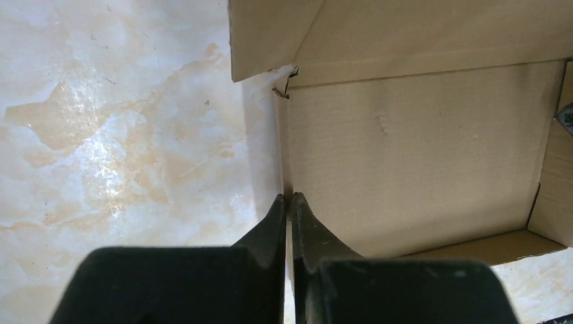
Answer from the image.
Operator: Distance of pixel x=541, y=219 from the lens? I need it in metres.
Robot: Estimated at 0.223 m.
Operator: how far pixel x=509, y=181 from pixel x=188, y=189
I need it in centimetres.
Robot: Approximately 22.4 cm.
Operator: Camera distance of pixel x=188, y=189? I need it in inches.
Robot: About 6.4 in from the camera.
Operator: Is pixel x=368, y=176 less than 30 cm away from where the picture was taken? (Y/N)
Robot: Y.
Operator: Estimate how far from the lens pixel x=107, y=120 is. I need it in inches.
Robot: Somewhere near 5.6 in.
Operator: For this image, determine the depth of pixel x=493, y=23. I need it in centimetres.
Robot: Close to 16.4 cm.
